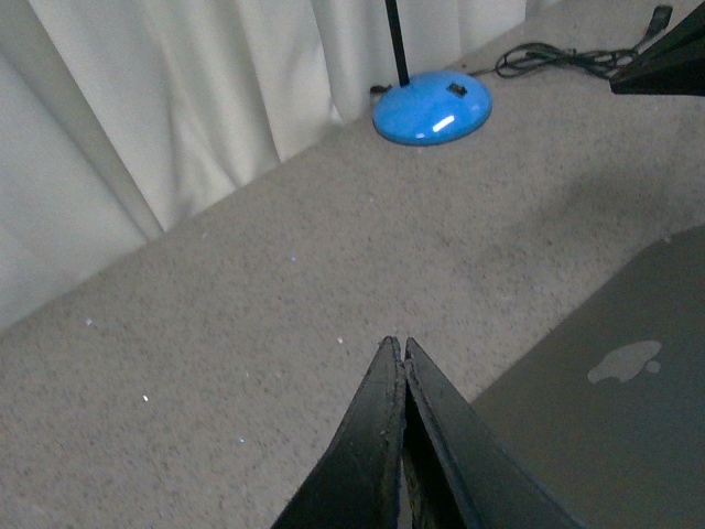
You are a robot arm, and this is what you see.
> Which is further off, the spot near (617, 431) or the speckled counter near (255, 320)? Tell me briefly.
The speckled counter sits farther back.
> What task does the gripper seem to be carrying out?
No clear task is visible, as the gripper's jaws are just held over the surface with nothing evident between them.
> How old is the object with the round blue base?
The photo can't show how old it is.
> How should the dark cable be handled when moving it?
Lift the whole bundle gently, without tugging.
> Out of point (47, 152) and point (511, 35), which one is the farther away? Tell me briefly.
Point (511, 35) is further away.
